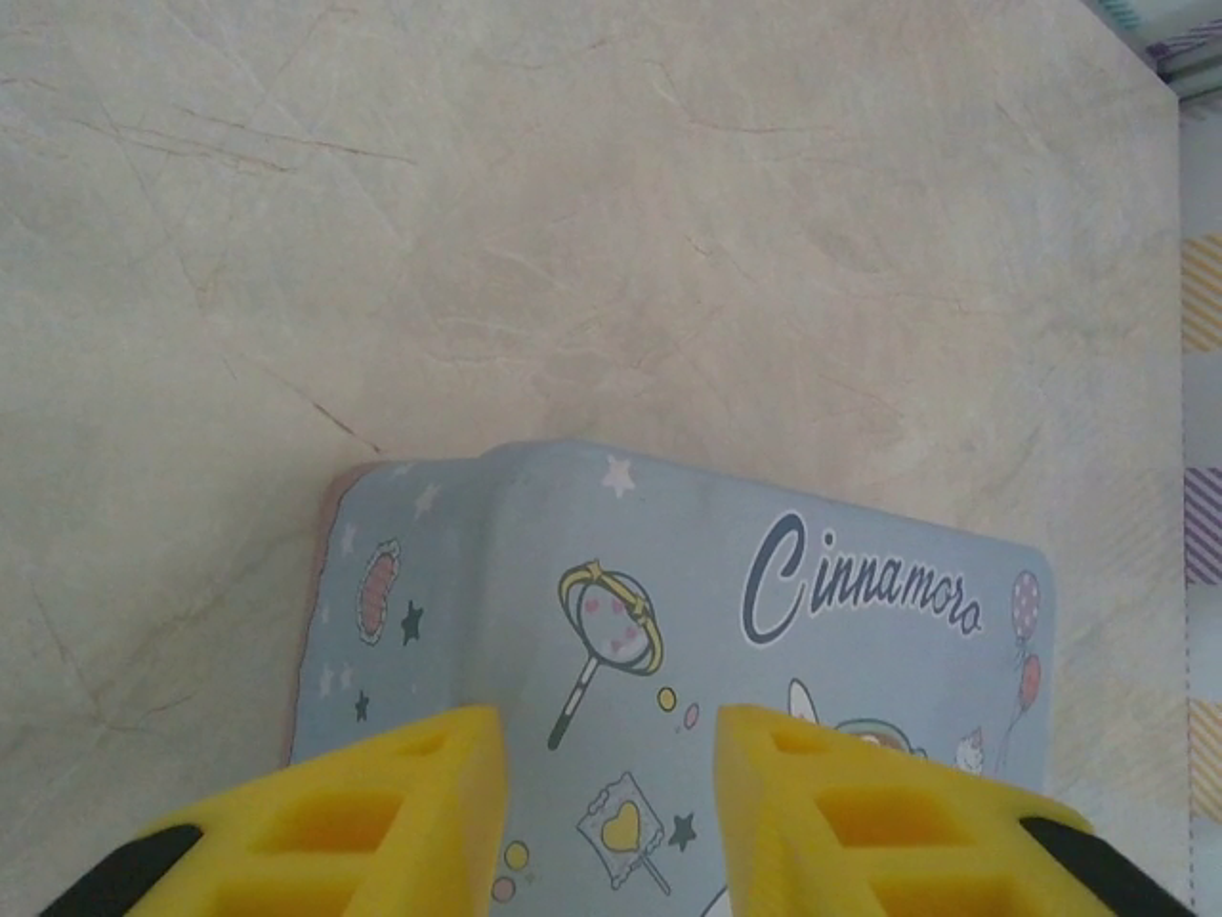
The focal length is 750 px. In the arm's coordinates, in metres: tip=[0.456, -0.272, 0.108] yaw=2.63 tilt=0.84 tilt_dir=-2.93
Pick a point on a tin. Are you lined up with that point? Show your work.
Tin: pixel (478, 574)
Where the gripper would land if lowered straight down: (568, 731)
Error right in the picture: about -0.010 m
Error up in the picture: about 0.021 m
Picture right, in the arm's axes = (cos(yaw), sin(yaw)) = (cos(2.63), sin(2.63)) = (-0.872, 0.490)
Picture up, in the arm's axes = (-sin(yaw), cos(yaw)) = (-0.490, -0.872)
Move = error right * picture right + error up * picture up = -0.010 * (-0.872, 0.490) + 0.021 * (-0.490, -0.872) = (-0.002, -0.023) m
Goal = tip + move = (0.456, -0.272) + (-0.002, -0.023) = (0.454, -0.295) m
Length of the move = sqrt((-0.002)^2 + (-0.023)^2) = 0.023 m
Lined up (within 0.02 m)? 0.023 >= 0.02, so no
